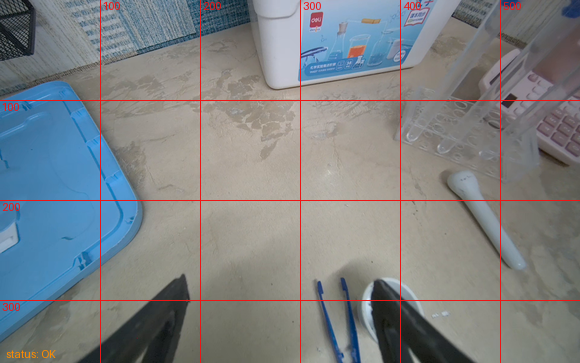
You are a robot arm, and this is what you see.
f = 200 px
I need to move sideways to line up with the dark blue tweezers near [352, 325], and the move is 0.06 m right.
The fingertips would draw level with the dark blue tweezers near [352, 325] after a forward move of 0.04 m.
